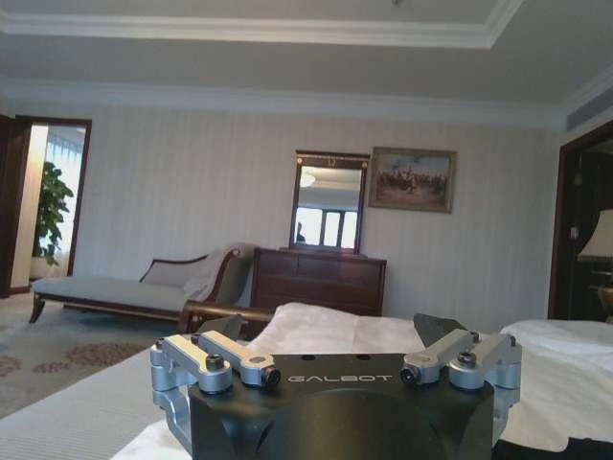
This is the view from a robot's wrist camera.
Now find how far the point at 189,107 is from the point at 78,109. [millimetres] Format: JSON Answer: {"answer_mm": 1262}
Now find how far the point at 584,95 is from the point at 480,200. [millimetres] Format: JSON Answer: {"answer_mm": 1171}
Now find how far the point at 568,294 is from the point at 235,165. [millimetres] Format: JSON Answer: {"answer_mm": 3318}
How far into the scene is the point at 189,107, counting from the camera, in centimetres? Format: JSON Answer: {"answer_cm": 393.2}
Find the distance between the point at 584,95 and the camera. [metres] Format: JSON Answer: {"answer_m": 3.148}
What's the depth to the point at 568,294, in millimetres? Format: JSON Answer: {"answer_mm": 3295}
